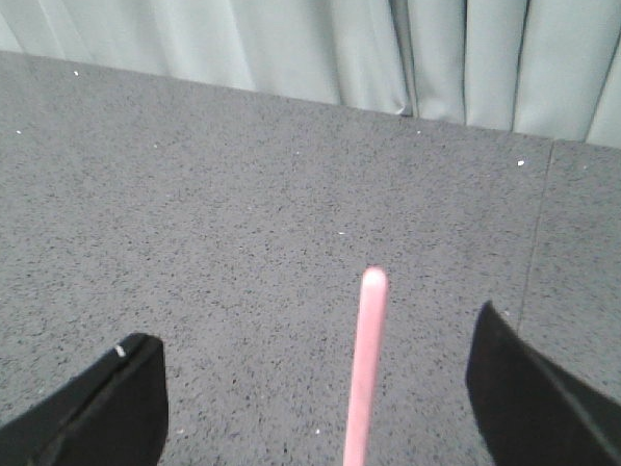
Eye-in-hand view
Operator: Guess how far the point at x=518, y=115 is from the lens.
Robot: About 534 mm
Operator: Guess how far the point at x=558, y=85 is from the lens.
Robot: About 495 mm
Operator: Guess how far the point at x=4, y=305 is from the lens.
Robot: About 430 mm
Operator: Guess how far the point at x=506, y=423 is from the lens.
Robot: About 97 mm
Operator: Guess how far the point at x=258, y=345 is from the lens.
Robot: About 382 mm
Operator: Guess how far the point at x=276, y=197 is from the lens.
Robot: About 501 mm
